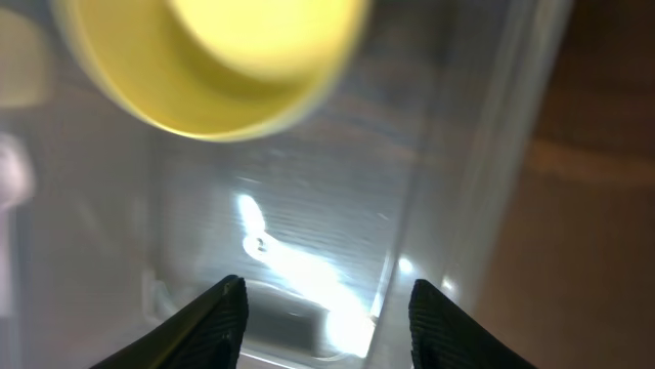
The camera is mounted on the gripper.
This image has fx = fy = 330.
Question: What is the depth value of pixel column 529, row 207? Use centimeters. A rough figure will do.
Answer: 17

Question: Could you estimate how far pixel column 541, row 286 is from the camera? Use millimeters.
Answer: 177

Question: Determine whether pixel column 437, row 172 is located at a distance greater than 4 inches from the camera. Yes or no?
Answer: Yes

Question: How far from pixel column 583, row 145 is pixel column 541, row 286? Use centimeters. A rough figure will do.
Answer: 8

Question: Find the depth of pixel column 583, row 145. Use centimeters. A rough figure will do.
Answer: 16

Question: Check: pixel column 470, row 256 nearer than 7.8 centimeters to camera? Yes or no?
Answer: No

